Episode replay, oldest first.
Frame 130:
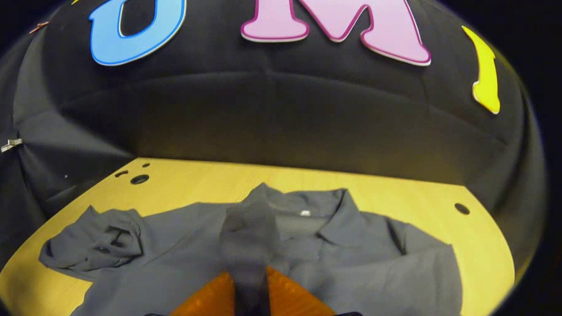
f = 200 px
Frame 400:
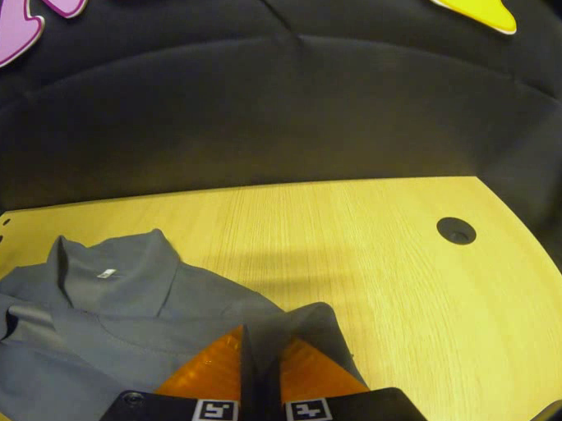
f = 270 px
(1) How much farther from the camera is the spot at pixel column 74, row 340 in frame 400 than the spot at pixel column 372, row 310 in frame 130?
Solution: 2.3 centimeters
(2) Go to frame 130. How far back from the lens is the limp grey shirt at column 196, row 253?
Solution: 22.6 centimeters
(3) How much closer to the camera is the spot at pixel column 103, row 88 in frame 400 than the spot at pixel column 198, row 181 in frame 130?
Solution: 20.6 centimeters
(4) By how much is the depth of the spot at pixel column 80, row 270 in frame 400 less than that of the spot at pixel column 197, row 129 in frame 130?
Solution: 18.7 centimeters
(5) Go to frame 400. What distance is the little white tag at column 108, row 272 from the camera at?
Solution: 25.2 centimeters
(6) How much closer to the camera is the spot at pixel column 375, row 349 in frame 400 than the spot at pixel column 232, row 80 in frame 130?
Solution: 18.1 centimeters
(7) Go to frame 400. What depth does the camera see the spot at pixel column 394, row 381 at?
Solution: 15.0 centimeters
